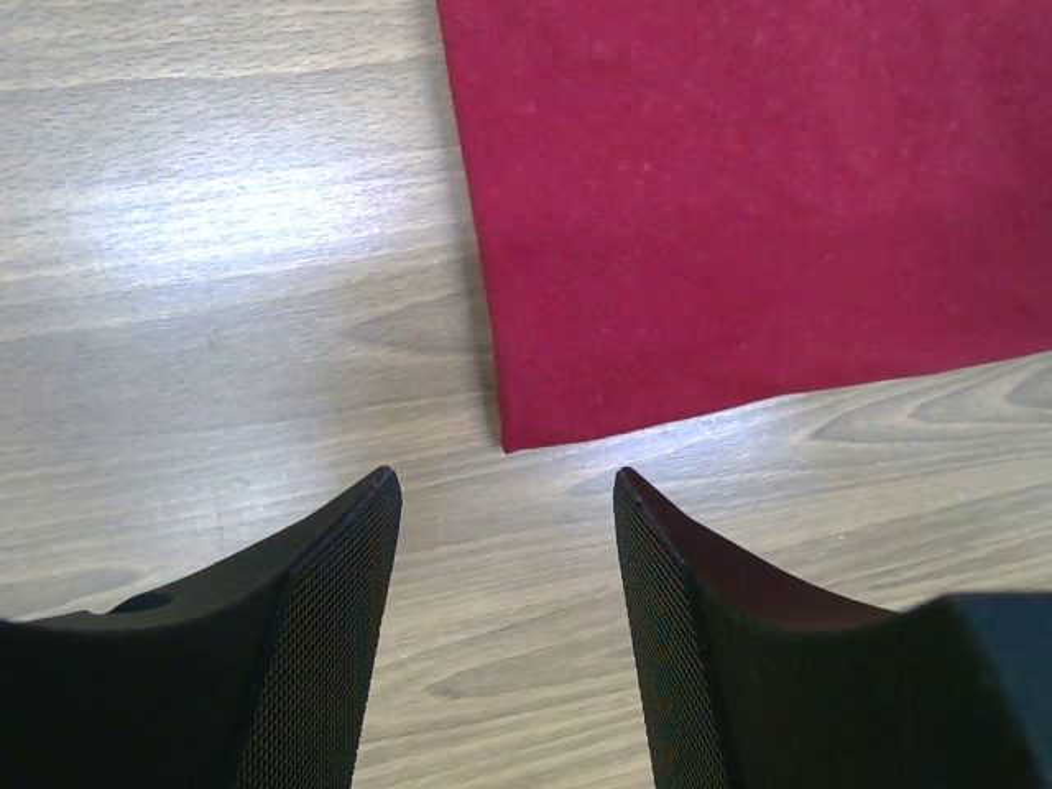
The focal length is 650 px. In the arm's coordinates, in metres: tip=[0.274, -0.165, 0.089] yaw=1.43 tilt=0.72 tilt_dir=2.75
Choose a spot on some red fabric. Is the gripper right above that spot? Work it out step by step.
Red fabric: at (743, 201)
Spot straight below the gripper: (466, 419)
Offset right in the picture ~ 0.098 m
Offset up in the picture ~ 0.072 m
Picture right, in the arm's axes = (cos(yaw), sin(yaw)) = (cos(1.43), sin(1.43)) = (0.140, 0.990)
Picture up, in the arm's axes = (-sin(yaw), cos(yaw)) = (-0.990, 0.140)
Move = offset right * picture right + offset up * picture up = 0.098 * (0.140, 0.990) + 0.072 * (-0.990, 0.140) = (-0.058, 0.107) m
Target = tip + move = (0.274, -0.165) + (-0.058, 0.107) = (0.216, -0.058) m
Distance to move = sqrt((-0.058)**2 + 0.107**2) = 0.122 m
Lined up (within 0.02 m)? 0.122 >= 0.02, so no
